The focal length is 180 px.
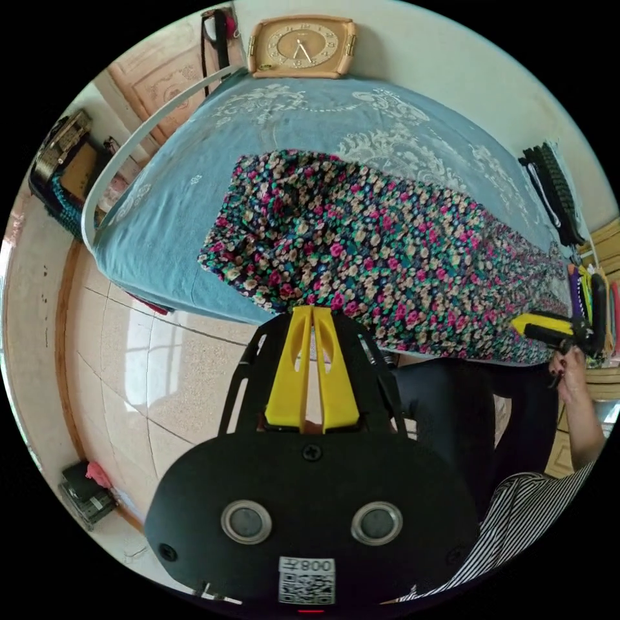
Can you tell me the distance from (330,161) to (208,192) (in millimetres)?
266

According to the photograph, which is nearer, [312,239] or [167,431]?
[312,239]

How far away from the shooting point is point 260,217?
269 mm

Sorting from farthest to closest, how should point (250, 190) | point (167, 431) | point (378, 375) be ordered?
point (167, 431)
point (250, 190)
point (378, 375)

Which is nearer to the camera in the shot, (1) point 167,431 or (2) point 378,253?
(2) point 378,253

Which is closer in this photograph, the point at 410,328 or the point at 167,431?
the point at 410,328

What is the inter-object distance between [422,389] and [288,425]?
420 mm

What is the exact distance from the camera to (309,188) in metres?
0.273

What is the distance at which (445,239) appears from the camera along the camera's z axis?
0.300 m

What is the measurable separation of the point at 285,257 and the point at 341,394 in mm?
246

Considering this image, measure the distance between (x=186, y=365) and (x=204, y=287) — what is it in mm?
911

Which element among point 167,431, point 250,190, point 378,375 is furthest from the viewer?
point 167,431

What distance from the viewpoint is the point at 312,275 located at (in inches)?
11.37

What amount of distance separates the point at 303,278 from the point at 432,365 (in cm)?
35.7

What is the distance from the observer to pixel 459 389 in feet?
0.884

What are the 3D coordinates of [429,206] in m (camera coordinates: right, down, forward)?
(0.248, -0.230, 0.300)

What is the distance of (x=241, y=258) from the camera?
0.833 feet

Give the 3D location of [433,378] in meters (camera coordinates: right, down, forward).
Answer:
(0.269, 0.143, 0.341)

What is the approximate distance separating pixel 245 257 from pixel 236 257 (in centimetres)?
1.5

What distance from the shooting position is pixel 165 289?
289 millimetres

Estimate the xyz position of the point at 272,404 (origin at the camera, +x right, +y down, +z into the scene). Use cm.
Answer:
(-1.6, 3.5, 6.5)

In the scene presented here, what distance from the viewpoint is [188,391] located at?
91.0cm

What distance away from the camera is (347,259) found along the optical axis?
294mm
